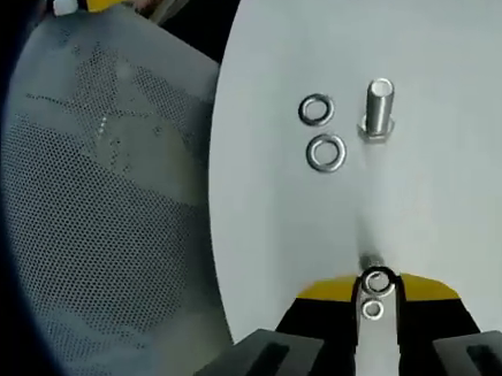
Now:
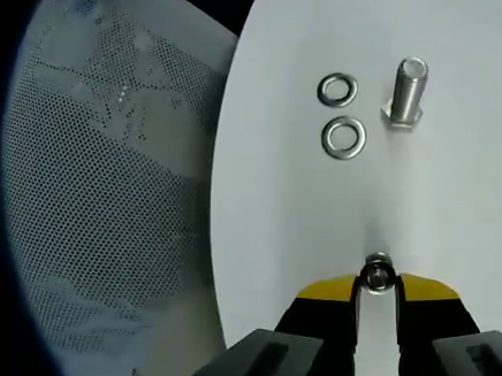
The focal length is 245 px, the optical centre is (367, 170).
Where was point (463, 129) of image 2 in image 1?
[435, 135]
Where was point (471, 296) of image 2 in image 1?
[459, 287]
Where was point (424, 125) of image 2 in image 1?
[398, 135]
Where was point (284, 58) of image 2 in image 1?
[265, 82]
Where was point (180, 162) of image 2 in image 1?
[175, 188]
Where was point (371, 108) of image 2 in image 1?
[348, 124]
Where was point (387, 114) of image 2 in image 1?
[363, 129]
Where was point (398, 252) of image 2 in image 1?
[387, 254]
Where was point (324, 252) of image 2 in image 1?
[318, 259]
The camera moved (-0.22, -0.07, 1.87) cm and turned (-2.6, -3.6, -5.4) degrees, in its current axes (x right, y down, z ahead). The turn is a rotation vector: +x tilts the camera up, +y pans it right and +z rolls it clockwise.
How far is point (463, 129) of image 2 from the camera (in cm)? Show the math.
In image 1: (435, 135)
Lens distortion: too large to triangulate
Depth: about 20.2 cm
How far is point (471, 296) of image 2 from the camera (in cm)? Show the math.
In image 1: (459, 287)
Lens distortion: too large to triangulate
Depth: about 16.7 cm
